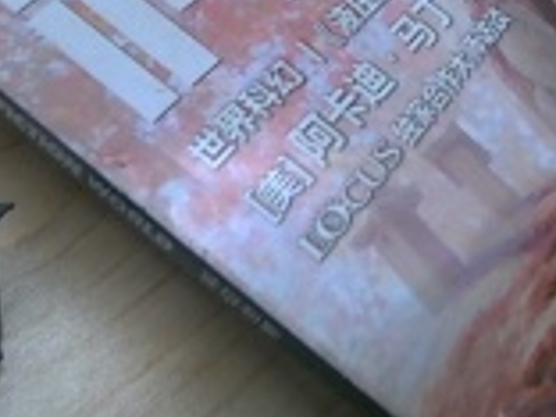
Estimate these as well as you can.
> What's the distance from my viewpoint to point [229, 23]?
Its depth is about 10.6 centimeters.
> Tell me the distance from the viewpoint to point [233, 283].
Around 8.8 centimeters.
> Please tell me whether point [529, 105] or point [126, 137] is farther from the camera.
That's point [529, 105].
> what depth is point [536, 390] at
Maybe 9.3 centimeters.
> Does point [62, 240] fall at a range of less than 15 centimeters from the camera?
Yes.
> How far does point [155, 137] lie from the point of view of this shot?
The camera is 9.4 centimeters from point [155, 137].
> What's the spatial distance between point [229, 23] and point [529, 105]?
~4.6 centimeters
